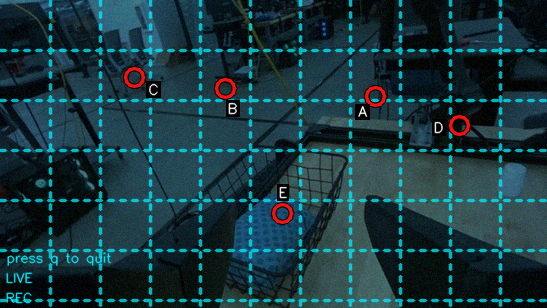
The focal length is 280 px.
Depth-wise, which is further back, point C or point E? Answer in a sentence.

Point C is farther.

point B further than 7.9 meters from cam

No

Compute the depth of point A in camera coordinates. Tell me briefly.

3.31 meters, roughly.

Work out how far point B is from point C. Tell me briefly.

About 2.21 meters, straight-line.

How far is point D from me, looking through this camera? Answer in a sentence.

The depth is 0.66 meters.

